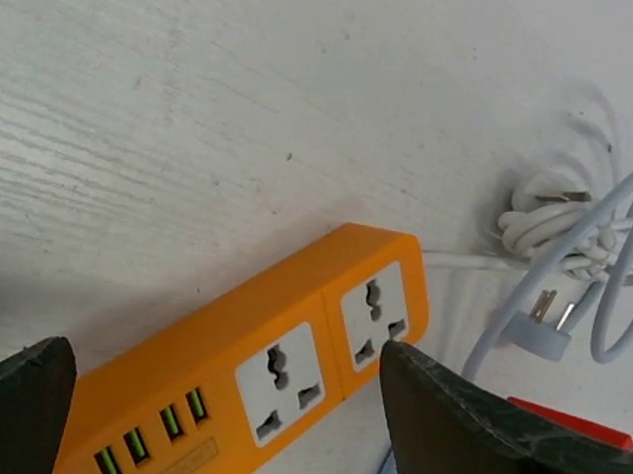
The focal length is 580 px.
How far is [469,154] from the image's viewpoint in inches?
12.15

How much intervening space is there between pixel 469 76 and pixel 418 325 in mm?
129

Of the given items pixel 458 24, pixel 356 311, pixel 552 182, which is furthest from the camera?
pixel 552 182

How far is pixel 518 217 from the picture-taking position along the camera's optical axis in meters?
0.324

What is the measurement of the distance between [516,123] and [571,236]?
2.85 inches

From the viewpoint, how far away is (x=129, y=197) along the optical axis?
0.179 m

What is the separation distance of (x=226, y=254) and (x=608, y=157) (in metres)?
0.326

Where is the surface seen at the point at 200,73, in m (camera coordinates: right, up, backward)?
(-0.038, 0.053, -0.191)

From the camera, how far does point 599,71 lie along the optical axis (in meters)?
0.398

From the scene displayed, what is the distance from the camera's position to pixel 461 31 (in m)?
0.288

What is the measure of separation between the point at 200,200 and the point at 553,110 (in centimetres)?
24.9

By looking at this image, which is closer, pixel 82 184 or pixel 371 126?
pixel 82 184

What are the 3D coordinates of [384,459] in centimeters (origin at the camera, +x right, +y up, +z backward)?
(3.5, -11.5, -29.7)

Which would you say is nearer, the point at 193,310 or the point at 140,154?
the point at 140,154

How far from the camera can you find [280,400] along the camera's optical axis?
0.195 meters

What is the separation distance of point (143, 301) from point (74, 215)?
37 mm

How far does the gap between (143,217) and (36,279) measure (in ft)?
0.127

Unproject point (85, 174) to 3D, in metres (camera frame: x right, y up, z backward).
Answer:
(-0.068, 0.019, -0.167)

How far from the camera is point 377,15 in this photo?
0.808ft

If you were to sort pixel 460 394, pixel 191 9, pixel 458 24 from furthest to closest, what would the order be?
pixel 458 24, pixel 191 9, pixel 460 394

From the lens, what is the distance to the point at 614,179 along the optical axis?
0.444 metres

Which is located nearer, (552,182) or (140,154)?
(140,154)

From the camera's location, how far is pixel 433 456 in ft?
0.351
